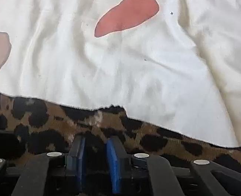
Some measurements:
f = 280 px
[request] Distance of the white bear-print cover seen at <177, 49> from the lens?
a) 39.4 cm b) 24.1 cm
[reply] b
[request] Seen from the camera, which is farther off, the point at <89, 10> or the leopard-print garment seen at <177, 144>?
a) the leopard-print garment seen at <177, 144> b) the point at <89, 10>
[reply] b
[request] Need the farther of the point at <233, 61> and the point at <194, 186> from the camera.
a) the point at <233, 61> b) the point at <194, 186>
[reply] a
